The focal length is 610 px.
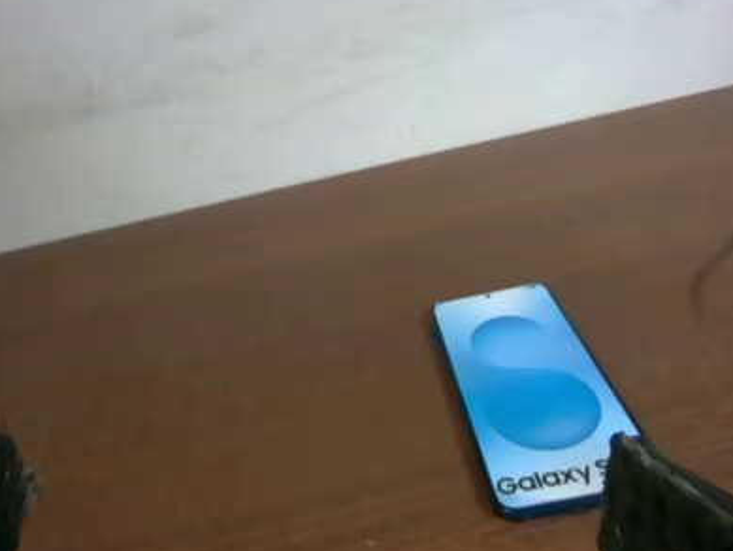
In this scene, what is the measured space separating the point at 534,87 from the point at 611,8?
3.83 inches

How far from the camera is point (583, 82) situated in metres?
0.617

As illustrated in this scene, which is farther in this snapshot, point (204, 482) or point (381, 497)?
point (204, 482)

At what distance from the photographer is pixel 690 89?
640 millimetres

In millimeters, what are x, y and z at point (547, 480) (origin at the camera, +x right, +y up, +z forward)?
(80, -91, 281)

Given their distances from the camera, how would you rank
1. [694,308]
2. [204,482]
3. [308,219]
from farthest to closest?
[308,219]
[694,308]
[204,482]

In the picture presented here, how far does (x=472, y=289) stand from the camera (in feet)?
1.384

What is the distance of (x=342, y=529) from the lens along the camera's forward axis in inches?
11.18

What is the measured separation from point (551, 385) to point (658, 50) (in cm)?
44.2

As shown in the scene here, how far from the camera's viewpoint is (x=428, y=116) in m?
0.608

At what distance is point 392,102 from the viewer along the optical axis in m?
0.595

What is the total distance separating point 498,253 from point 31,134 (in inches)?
17.30

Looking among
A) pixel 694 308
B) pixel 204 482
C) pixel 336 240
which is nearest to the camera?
pixel 204 482

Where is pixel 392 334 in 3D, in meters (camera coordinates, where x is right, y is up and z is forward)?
(0.016, -0.038, 0.397)

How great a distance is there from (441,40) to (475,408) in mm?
380

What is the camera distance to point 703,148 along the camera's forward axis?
1.775 feet

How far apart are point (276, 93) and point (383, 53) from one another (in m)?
0.108

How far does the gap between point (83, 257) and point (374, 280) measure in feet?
0.978

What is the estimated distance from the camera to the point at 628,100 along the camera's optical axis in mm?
636

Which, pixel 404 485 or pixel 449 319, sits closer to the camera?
pixel 404 485

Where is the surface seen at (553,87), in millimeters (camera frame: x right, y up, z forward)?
(184, 187, 615)

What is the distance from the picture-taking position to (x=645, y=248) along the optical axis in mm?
429

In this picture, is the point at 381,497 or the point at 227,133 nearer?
the point at 381,497
